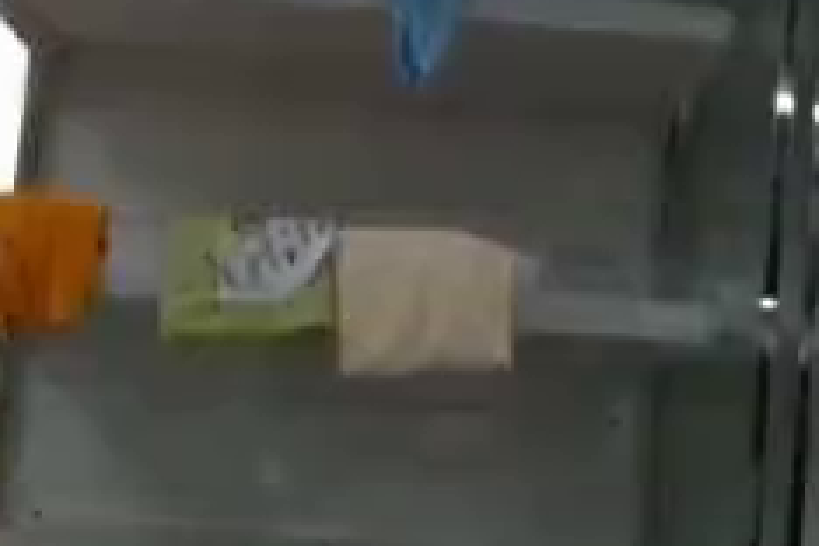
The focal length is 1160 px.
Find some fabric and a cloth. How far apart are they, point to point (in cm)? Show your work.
Fabric: at (246, 288), depth ≈ 124.0 cm
Cloth: at (428, 285), depth ≈ 125.2 cm
Offset across the image ≈ 19.4 cm
Depth offset = 125.2 − 124.0 = 1.2 cm
Distance = √(offset across the image² + depth offset²) = √(19.4² + 1.2²) = 19.4 cm
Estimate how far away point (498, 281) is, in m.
1.255
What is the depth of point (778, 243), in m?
1.152
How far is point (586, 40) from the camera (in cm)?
133.5
